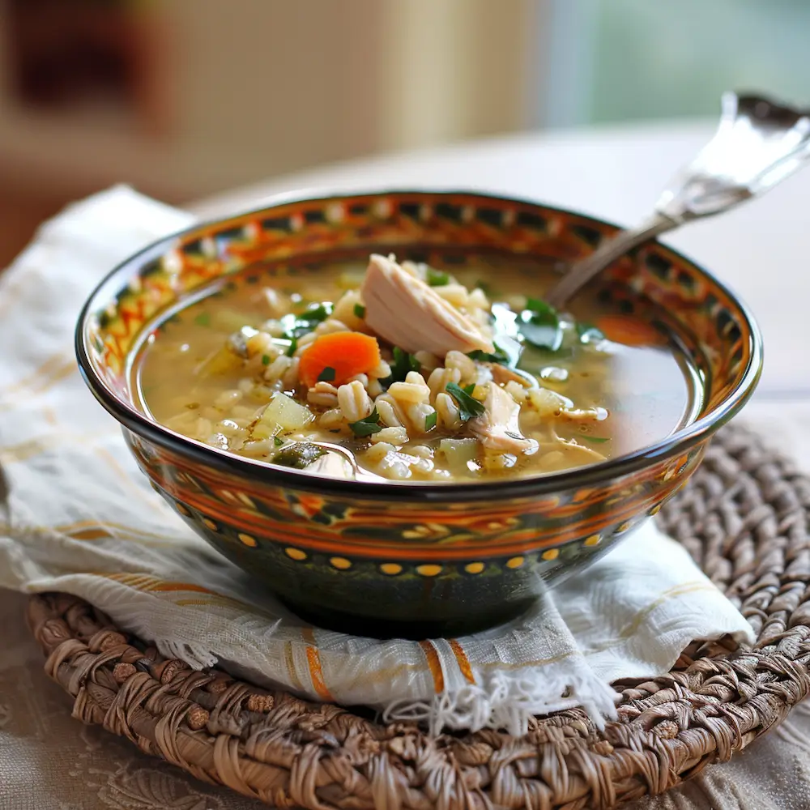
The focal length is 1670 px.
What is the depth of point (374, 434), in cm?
38.4
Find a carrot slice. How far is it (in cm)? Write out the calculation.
Pixel: (338, 358)
Edge pixels: (298, 369), (379, 346)
Size in the image = sqrt((379 - 298)^2 + (369 - 346)^2) = 84 px
Physical size: about 2.1 cm
Distance from the camera = focal length * physical size / size in the image = 1670 * 2.1 / 84 = 41.8 cm
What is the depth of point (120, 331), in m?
0.428
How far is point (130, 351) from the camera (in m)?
0.431
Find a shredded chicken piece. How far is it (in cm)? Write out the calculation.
Pixel: (415, 313)
Edge pixels: (364, 280), (490, 351)
Size in the image = sqrt((490 - 364)^2 + (351 - 280)^2) = 145 px
Physical size: about 3.6 cm
Distance from the camera = focal length * physical size / size in the image = 1670 * 3.6 / 145 = 41.5 cm
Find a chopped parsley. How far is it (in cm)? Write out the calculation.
Pixel: (305, 320)
Edge pixels: (282, 335), (331, 305)
Size in the image = sqrt((331 - 282)^2 + (335 - 305)^2) = 57 px
Physical size: about 1.5 cm
Distance from the camera = focal length * physical size / size in the image = 1670 * 1.5 / 57 = 43.9 cm
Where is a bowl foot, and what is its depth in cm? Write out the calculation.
Pixel: (408, 624)
Edge pixels: (299, 617), (530, 607)
Size in the image = sqrt((530 - 299)^2 + (617 - 607)^2) = 231 px
Physical size: about 5.5 cm
Distance from the camera = focal length * physical size / size in the image = 1670 * 5.5 / 231 = 39.8 cm
